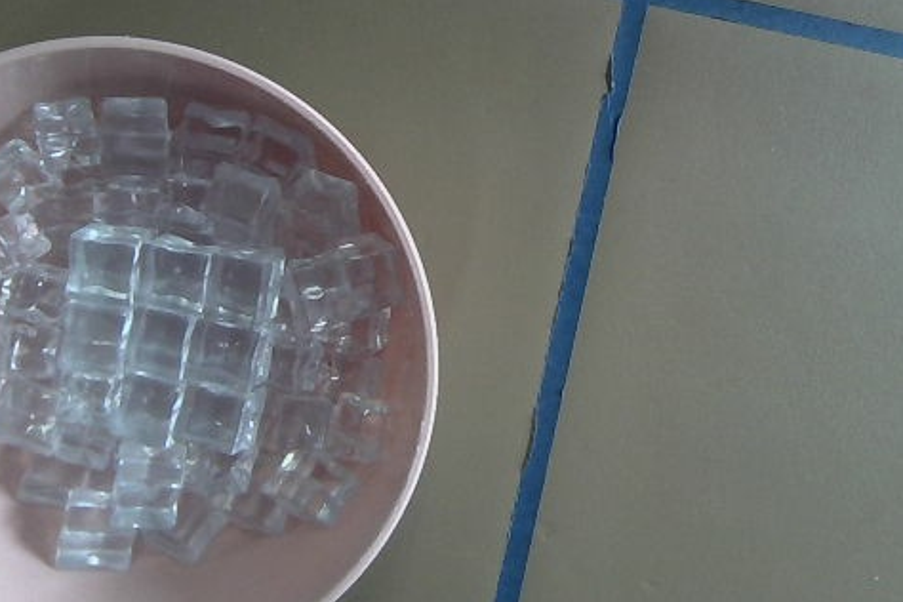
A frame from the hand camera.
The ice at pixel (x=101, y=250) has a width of 23 mm.
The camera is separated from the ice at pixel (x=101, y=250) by 307 mm.
